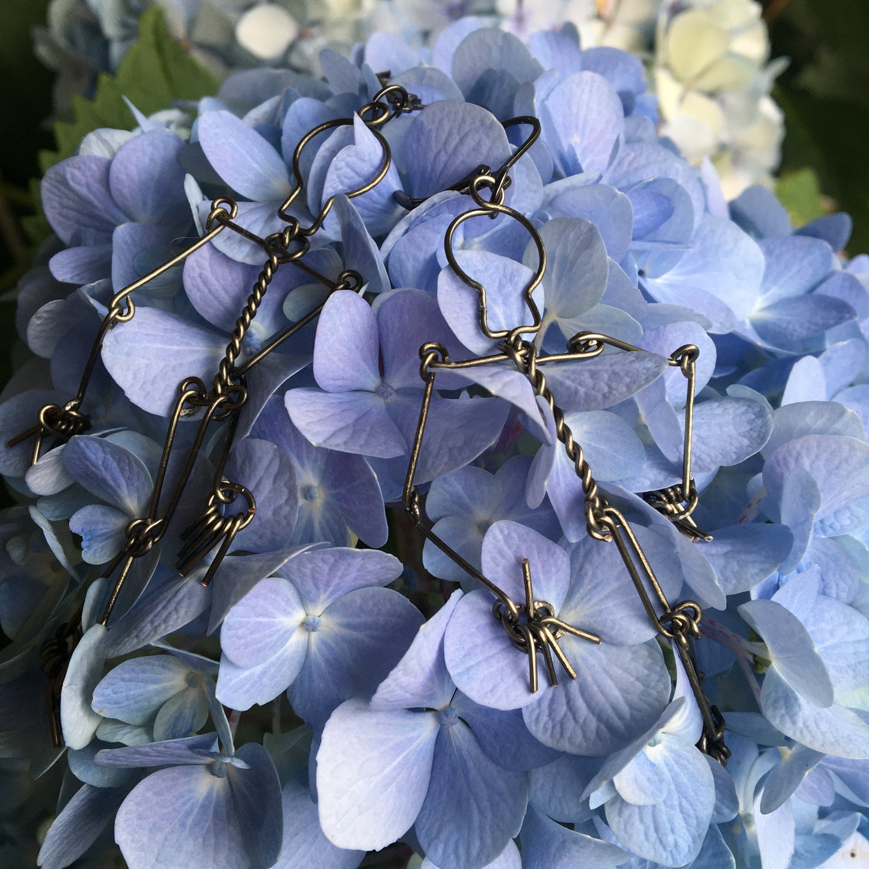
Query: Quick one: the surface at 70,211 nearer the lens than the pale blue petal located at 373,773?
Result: No.
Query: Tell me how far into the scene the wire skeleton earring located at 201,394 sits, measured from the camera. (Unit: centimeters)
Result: The depth is 15 cm.
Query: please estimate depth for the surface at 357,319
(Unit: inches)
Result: Its depth is about 6 in.
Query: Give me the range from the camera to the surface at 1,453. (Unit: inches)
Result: 7 in.
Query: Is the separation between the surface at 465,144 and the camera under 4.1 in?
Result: No.
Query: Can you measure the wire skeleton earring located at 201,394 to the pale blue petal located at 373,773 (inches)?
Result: I get 2 in.
